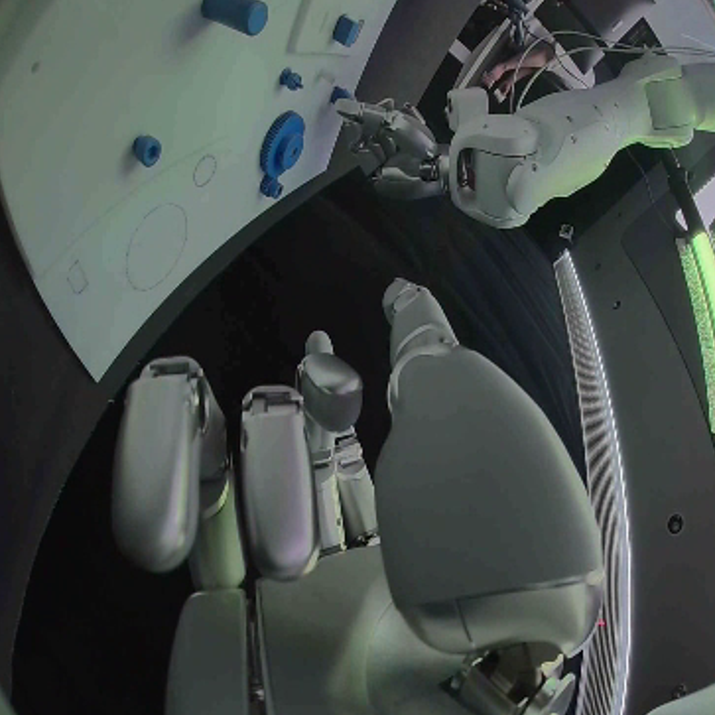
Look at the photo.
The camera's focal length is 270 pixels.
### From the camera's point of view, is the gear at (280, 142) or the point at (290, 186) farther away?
point at (290, 186)

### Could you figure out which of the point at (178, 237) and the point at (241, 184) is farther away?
point at (241, 184)

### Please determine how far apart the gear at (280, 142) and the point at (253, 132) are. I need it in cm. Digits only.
3.4

